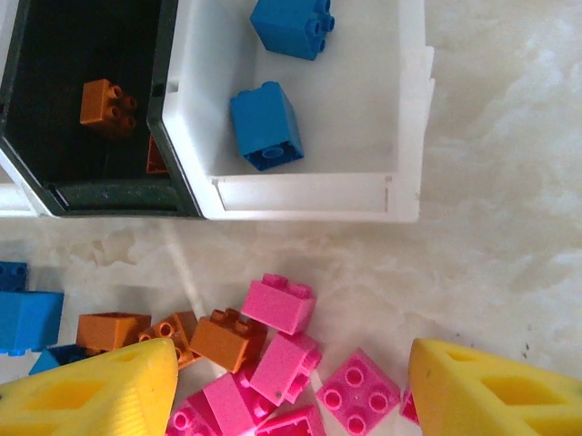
sensor-to-spot at <84, 175> distance: 26 cm
sensor-to-spot at <486, 100> distance: 21 cm
sensor-to-spot at <85, 184> distance: 23 cm
sensor-to-spot at <233, 124> distance: 22 cm
sensor-to-spot at <205, 371> distance: 23 cm
